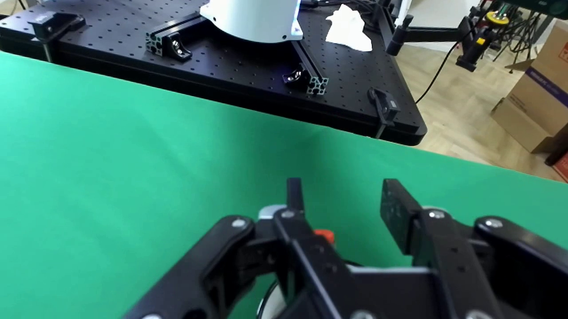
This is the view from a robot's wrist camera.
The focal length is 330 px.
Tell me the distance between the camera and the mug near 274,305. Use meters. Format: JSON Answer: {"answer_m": 0.172}
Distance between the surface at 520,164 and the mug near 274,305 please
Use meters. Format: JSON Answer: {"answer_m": 2.369}
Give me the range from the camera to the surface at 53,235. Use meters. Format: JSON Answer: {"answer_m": 0.258}
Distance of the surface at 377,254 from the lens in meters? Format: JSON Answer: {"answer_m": 0.309}
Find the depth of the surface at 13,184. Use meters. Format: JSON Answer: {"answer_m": 0.283}
